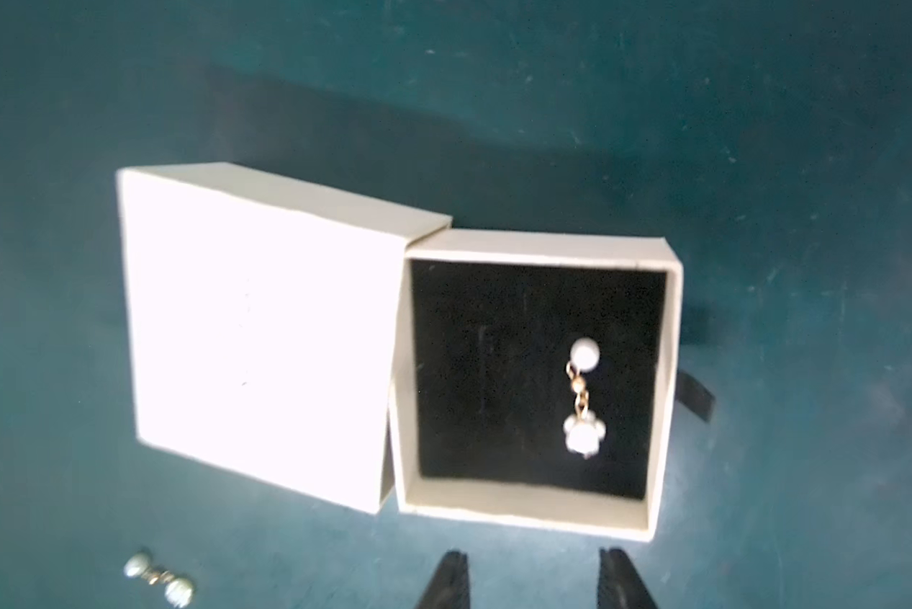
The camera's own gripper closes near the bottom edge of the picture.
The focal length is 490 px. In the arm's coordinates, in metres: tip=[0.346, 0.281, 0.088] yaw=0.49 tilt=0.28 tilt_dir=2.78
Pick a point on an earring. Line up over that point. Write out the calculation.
Earring: at (584, 428)
Going straight down, the gripper lands at: (555, 440)
Error right in the picture ≈ 0.009 m
Error up in the picture ≈ 0.006 m
Picture right, in the arm's axes = (cos(yaw), sin(yaw)) = (cos(0.49), sin(0.49)) = (0.882, 0.471)
Picture up, in the arm's axes = (-sin(yaw), cos(yaw)) = (-0.471, 0.882)
Move = error right * picture right + error up * picture up = 0.009 * (0.882, 0.471) + 0.006 * (-0.471, 0.882) = (0.005, 0.010) m
Target = tip + move = (0.346, 0.281) + (0.005, 0.010) = (0.351, 0.291) m
Length of the move = sqrt(0.005^2 + 0.010^2) = 0.011 m
Lined up already (within 0.02 m)? 0.011 < 0.02, so yes
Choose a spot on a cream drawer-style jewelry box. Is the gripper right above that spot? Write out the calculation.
Cream drawer-style jewelry box: at (353, 341)
Going straight down, the gripper lands at: (555, 440)
Error right in the picture ≈ -0.054 m
Error up in the picture ≈ 0.031 m
Picture right, in the arm's axes = (cos(yaw), sin(yaw)) = (cos(0.49), sin(0.49)) = (0.882, 0.471)
Picture up, in the arm's axes = (-sin(yaw), cos(yaw)) = (-0.471, 0.882)
Move = error right * picture right + error up * picture up = -0.054 * (0.882, 0.471) + 0.031 * (-0.471, 0.882) = (-0.062, 0.002) m
Target = tip + move = (0.346, 0.281) + (-0.062, 0.002) = (0.284, 0.283) m
Length of the move = sqrt((-0.062)^2 + 0.002^2) = 0.062 m
Lined up (within 0.02 m)? 0.062 >= 0.02, so no
